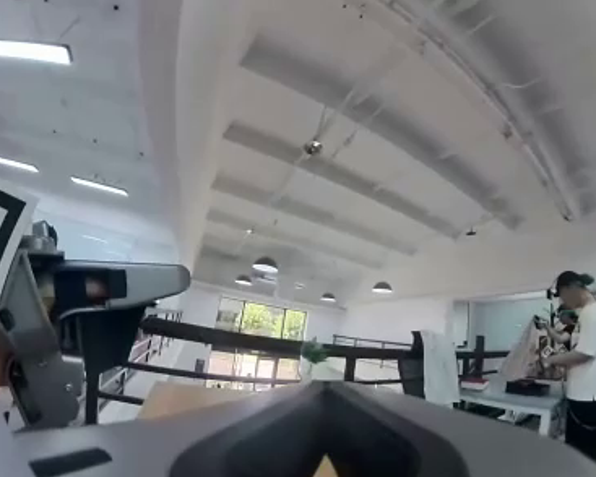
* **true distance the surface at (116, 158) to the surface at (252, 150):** 308 cm
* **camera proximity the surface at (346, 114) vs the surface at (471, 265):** the surface at (346, 114)
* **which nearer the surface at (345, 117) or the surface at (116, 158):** the surface at (345, 117)
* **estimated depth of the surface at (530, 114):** 179 cm
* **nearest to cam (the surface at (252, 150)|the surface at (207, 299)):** the surface at (252, 150)
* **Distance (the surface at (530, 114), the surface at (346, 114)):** 204 cm
